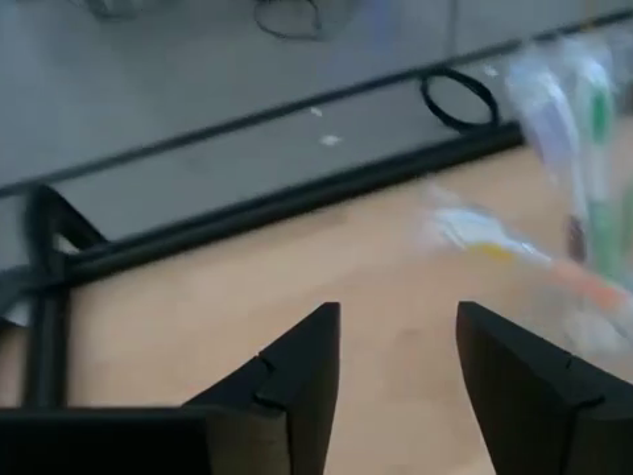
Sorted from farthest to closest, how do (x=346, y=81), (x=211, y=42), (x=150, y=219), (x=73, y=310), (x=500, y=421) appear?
1. (x=211, y=42)
2. (x=346, y=81)
3. (x=150, y=219)
4. (x=73, y=310)
5. (x=500, y=421)

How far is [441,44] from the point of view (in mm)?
1771

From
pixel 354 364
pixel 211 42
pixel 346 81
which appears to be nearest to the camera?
pixel 354 364

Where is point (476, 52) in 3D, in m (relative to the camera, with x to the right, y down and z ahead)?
(0.660, -0.763, 1.704)

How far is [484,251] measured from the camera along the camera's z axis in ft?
1.02

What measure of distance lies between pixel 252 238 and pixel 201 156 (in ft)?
4.36

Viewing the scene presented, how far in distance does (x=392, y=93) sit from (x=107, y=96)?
120.5 centimetres

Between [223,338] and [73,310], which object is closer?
[223,338]

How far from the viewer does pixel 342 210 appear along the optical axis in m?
0.35

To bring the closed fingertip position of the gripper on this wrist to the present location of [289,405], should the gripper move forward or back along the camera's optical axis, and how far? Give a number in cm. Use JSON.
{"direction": "back", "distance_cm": 4.7}

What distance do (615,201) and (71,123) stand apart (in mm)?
2045

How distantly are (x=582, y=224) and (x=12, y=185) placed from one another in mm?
1944

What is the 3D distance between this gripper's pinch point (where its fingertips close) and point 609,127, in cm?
12.1

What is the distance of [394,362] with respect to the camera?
0.909ft

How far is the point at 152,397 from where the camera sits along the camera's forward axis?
29.0 centimetres

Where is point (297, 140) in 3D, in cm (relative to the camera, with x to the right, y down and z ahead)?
(-6.6, -35.0, 156.5)

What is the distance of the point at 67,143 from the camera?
5.792ft

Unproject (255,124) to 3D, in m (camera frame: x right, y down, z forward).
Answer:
(-0.227, -0.425, 1.647)

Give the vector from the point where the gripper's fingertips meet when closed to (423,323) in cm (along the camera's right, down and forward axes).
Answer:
(5.4, 3.9, 18.0)

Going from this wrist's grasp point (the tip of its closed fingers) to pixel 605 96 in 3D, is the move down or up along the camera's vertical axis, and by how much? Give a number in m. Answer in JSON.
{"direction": "up", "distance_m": 0.072}

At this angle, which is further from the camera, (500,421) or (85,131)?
(85,131)

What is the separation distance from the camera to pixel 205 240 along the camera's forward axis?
0.35 meters

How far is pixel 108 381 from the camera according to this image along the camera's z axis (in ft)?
0.99

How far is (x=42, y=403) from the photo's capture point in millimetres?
282

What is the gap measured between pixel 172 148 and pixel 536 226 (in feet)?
5.04

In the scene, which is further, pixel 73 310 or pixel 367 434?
pixel 73 310

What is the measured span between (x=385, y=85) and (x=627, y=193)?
1.60 meters
